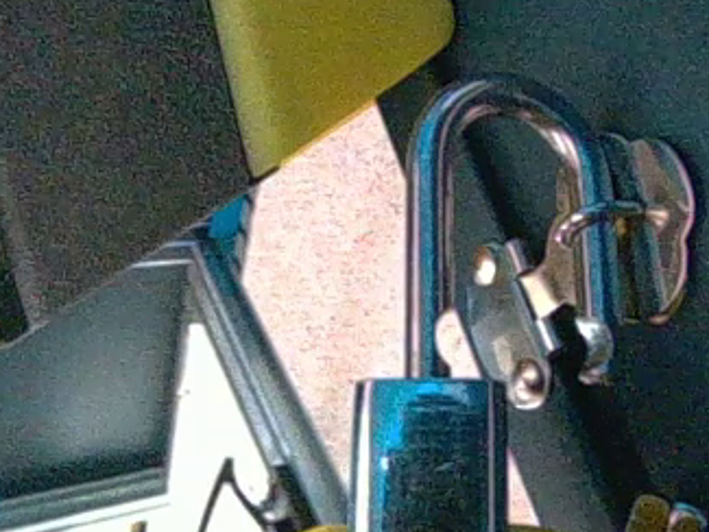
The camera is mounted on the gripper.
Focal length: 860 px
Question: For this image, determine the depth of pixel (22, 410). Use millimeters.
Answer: Approx. 744mm.

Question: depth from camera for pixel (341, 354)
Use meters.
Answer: Approx. 0.47m.

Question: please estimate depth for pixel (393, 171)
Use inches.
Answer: Approx. 16in.

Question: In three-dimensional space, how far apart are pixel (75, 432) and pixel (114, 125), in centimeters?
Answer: Approx. 74cm.

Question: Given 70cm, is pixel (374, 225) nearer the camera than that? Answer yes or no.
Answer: Yes.

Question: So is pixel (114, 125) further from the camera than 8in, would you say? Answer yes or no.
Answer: No.

